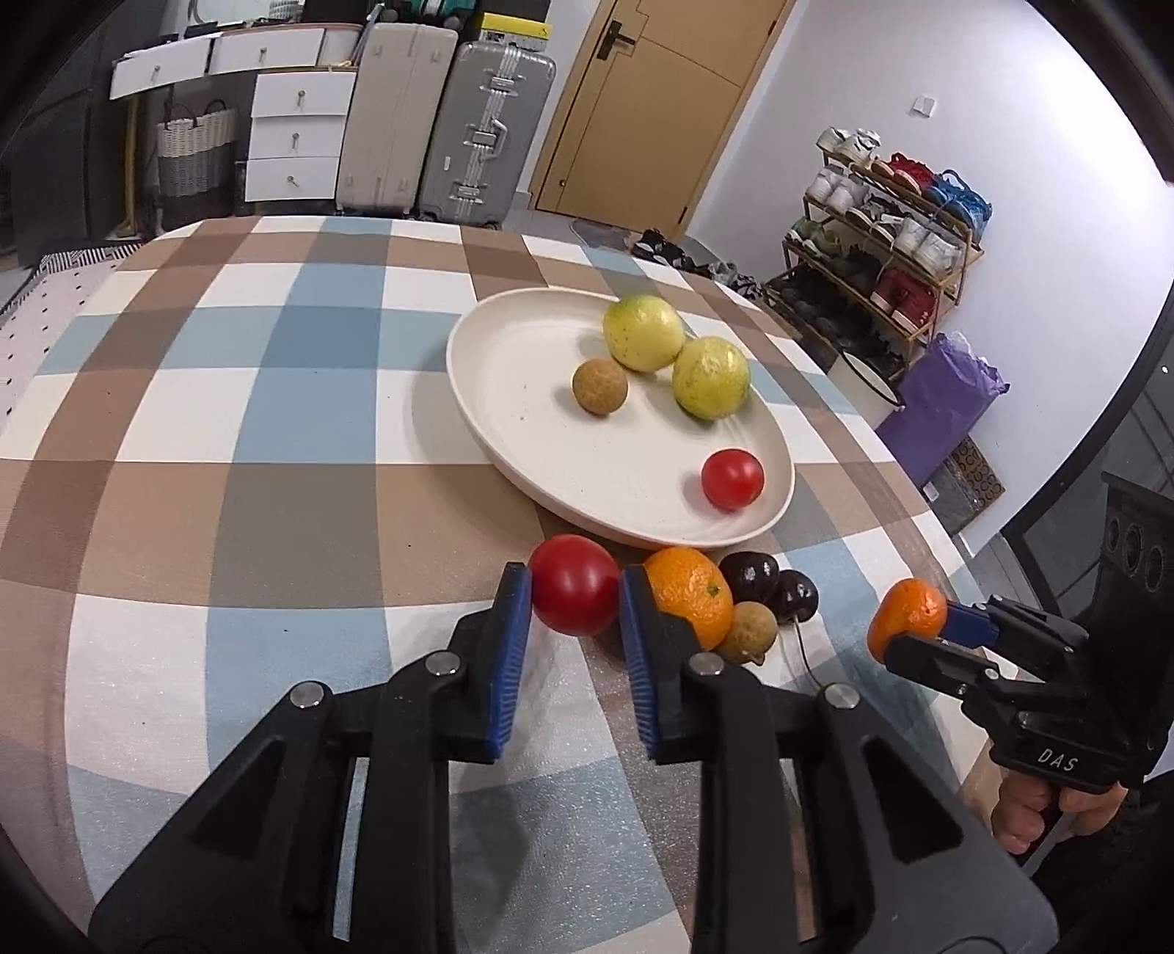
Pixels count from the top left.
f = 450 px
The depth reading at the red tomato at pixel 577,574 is 0.13 m.
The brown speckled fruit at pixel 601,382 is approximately 0.03 m in width.
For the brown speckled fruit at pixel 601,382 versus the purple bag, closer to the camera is the brown speckled fruit.
